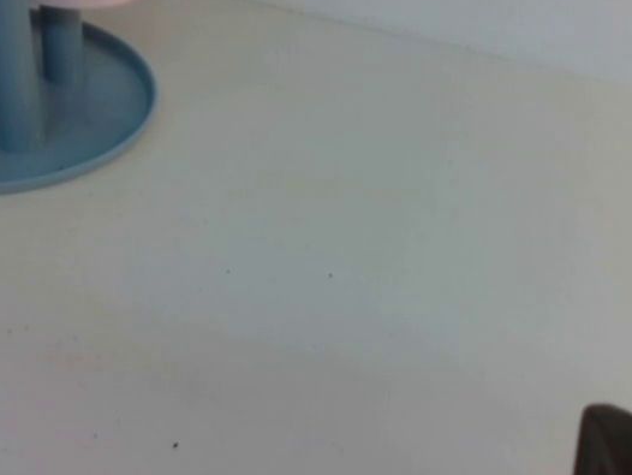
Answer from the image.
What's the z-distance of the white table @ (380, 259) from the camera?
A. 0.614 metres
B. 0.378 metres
B
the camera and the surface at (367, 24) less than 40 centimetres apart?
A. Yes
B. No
B
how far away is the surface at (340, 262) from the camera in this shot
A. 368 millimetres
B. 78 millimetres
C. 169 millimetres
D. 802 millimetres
A
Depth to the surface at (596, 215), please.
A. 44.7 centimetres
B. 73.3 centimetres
A
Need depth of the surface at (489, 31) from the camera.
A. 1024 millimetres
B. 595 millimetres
B
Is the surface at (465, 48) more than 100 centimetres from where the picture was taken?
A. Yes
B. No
B
